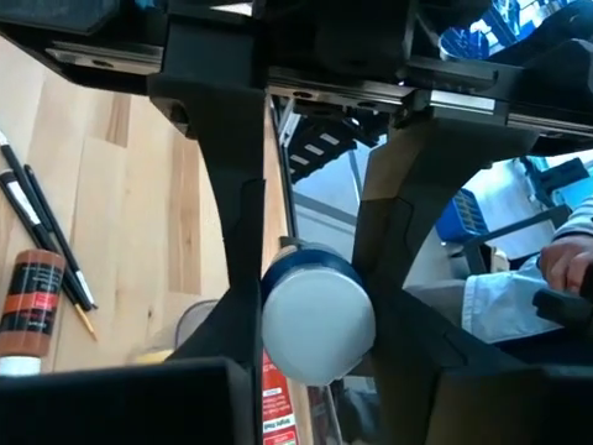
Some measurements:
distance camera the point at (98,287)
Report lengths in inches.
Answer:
13.7 inches.
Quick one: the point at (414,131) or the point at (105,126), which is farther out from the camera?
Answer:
The point at (105,126).
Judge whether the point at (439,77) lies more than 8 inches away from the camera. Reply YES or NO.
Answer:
NO.
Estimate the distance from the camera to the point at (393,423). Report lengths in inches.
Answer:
2.8 inches.
